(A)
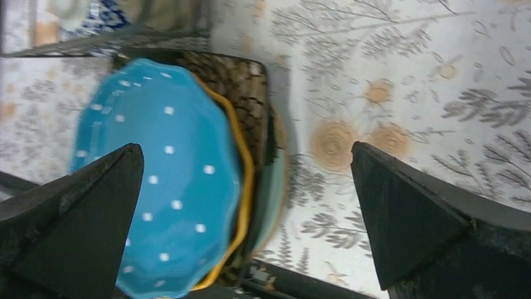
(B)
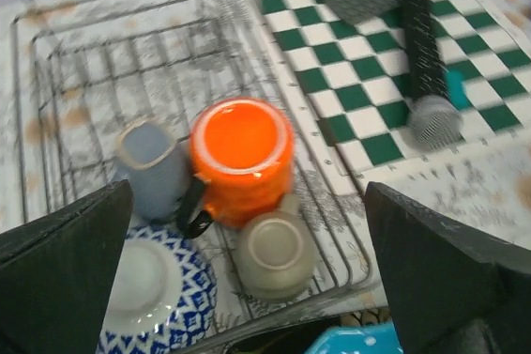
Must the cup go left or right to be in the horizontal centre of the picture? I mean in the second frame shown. right
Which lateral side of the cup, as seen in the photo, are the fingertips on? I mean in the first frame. right
